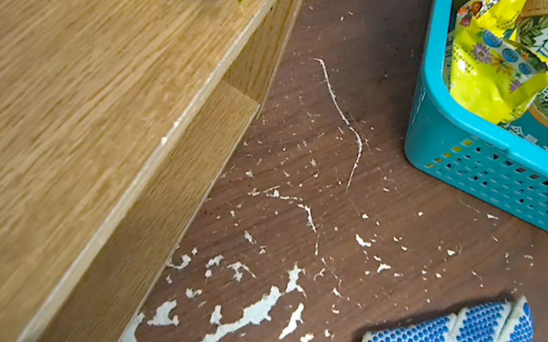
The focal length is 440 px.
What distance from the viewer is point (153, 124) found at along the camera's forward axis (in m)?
0.14

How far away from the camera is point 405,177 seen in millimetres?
366

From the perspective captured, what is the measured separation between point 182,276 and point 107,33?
0.18 metres

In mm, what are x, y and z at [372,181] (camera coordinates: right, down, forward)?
(80, 6, 356)

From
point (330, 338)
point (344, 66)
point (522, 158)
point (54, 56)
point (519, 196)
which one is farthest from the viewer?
point (344, 66)

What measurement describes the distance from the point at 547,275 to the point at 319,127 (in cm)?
21.7

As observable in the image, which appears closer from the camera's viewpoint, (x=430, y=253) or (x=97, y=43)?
(x=97, y=43)

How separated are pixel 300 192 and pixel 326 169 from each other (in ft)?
0.10

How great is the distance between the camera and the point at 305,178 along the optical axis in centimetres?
34.2

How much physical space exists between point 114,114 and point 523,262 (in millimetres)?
348

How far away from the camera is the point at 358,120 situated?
14.96 inches

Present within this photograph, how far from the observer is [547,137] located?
334 millimetres

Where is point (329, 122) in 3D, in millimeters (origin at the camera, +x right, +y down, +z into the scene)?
(48, -39, 371)

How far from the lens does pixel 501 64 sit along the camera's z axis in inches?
11.25

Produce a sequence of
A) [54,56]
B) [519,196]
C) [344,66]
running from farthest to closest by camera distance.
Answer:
[344,66] → [519,196] → [54,56]

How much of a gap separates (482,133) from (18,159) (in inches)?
9.62

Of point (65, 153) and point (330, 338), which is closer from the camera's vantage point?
point (65, 153)

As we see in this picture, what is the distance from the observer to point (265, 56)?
0.30 m

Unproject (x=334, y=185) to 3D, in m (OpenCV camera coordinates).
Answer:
(0.048, 0.009, 0.346)

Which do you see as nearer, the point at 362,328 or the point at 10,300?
the point at 10,300

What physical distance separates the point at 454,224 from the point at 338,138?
4.50 inches

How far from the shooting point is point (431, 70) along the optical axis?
0.28 meters

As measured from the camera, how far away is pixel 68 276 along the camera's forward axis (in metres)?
0.11
